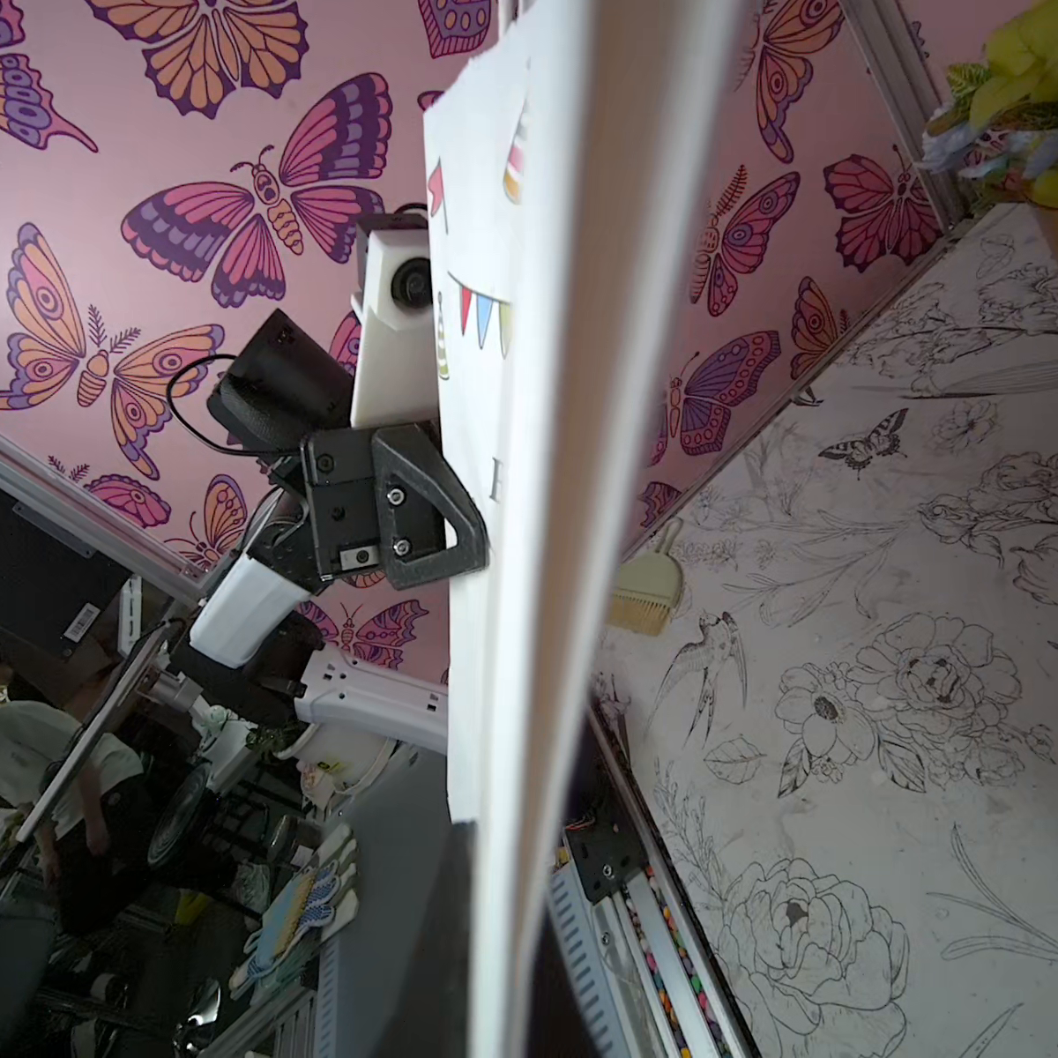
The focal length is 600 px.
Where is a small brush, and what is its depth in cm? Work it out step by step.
Location: (647, 586)
Edge pixels: (637, 632), (665, 525)
Apparent span = √((665 - 637)² + (632 - 525)²) = 111 px
True span ≈ 14.3 cm
Distance = focal length · true span / apparent span = 600 · 14.3 / 111 = 77.3 cm
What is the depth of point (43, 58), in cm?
57.6
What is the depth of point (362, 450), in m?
0.248
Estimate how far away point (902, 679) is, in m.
0.483
